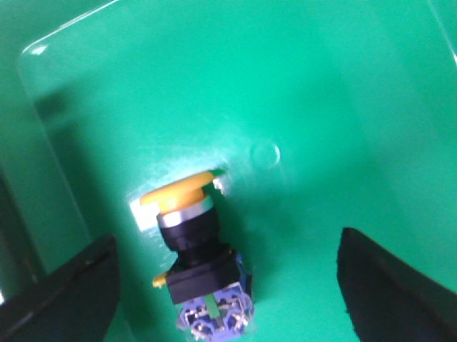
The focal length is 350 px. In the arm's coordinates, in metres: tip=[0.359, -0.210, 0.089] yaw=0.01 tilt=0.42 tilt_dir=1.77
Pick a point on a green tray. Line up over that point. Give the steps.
Green tray: at (321, 102)
Spot straight below the gripper: (246, 228)
Offset right in the picture ~ 0.042 m
Offset up in the picture ~ 0.067 m
Picture right, in the arm's axes = (cos(yaw), sin(yaw)) = (cos(0.01), sin(0.01)) = (1.000, 0.010)
Picture up, in the arm's axes = (-sin(yaw), cos(yaw)) = (-0.010, 1.000)
Move = offset right * picture right + offset up * picture up = 0.042 * (1.000, 0.010) + 0.067 * (-0.010, 1.000) = (0.041, 0.067) m
New position = tip + move = (0.359, -0.210) + (0.041, 0.067) = (0.400, -0.143) m
Length of the move = sqrt(0.041**2 + 0.067**2) = 0.079 m
Lined up to begin with (within 0.02 m)? 0.079 >= 0.02, so no
